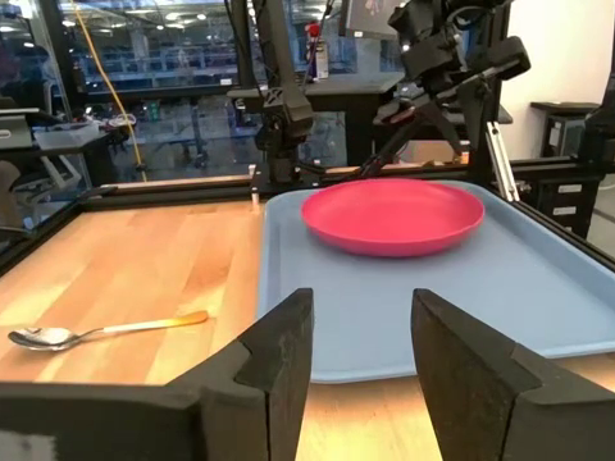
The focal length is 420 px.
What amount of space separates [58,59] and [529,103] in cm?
340.0

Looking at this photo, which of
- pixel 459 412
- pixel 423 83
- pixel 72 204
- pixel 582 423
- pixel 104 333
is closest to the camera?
pixel 582 423

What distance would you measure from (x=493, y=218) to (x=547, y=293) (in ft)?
0.664

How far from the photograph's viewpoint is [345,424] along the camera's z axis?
0.280m

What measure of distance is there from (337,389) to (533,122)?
291.5cm

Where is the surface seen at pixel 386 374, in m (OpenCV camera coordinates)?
(0.056, 0.102, 0.289)

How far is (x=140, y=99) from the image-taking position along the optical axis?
3.392 meters

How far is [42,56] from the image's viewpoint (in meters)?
3.140

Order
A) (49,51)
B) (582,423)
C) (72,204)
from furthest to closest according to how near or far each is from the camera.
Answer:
(49,51)
(72,204)
(582,423)

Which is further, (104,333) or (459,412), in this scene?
(104,333)

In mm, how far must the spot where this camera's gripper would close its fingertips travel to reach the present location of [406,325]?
285

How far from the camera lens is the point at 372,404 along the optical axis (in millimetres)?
295

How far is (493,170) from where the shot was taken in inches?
28.31

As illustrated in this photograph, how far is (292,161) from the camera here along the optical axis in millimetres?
736

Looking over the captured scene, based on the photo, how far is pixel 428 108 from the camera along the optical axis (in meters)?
0.516

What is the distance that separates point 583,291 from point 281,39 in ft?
1.788

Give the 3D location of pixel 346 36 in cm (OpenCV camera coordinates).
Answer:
(10.9, -53.9, 115.0)

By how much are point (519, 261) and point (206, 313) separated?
0.352 metres

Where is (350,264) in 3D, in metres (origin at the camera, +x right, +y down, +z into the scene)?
(0.051, 0.041, 0.496)

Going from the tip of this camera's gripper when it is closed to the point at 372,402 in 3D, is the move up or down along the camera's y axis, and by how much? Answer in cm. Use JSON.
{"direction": "down", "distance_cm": 10.4}

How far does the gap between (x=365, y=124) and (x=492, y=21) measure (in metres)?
0.476

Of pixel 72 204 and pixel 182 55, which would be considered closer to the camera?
pixel 72 204

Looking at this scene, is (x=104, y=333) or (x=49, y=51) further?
(x=49, y=51)

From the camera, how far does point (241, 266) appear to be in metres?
0.513

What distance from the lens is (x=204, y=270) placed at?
508 millimetres

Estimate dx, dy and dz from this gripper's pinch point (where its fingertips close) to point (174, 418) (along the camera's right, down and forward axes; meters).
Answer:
(-0.025, -0.004, -0.073)

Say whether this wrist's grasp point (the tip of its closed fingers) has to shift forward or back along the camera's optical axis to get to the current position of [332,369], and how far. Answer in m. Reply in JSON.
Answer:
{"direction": "forward", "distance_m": 0.221}
